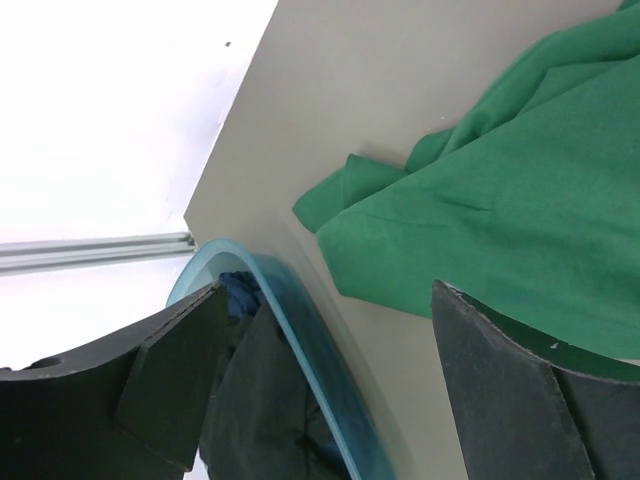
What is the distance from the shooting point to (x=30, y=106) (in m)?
0.393

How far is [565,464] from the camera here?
0.068 meters

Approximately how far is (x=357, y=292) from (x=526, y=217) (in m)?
0.160

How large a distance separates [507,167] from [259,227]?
327 mm

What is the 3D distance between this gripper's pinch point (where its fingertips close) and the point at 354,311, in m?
0.252

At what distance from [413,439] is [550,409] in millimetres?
327

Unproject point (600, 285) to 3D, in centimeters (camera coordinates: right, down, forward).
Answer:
(15.6, 2.5, 21.8)

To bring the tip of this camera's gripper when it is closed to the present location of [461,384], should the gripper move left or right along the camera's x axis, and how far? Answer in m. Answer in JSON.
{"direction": "right", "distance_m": 0.039}

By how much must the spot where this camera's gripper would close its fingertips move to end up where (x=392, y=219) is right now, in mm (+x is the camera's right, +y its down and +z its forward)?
(49, -35, 139)

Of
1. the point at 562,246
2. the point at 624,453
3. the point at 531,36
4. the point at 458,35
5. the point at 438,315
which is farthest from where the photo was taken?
the point at 458,35

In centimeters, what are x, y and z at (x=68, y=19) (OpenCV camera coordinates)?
(-23.6, -20.3, 35.5)

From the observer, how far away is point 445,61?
0.307 m

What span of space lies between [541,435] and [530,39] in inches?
10.91

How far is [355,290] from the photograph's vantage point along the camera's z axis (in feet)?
1.153

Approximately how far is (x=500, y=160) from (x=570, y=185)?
4.0cm

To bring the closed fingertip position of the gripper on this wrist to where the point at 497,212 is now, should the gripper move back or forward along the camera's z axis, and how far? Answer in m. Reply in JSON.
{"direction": "forward", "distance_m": 0.097}

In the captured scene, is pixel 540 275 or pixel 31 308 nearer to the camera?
pixel 540 275

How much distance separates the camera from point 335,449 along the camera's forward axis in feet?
1.168

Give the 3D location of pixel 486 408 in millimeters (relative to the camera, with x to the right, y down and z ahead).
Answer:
(40, 42, 96)

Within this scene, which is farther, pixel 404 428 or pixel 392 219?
pixel 404 428

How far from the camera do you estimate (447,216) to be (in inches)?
10.30

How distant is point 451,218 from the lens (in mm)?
260

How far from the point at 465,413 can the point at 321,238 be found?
23.5cm

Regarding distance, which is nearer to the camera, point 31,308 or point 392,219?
point 392,219

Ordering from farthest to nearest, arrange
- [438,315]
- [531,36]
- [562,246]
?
[531,36] → [562,246] → [438,315]

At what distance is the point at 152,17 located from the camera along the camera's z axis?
15.35 inches

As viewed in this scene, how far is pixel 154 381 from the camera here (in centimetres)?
8.9
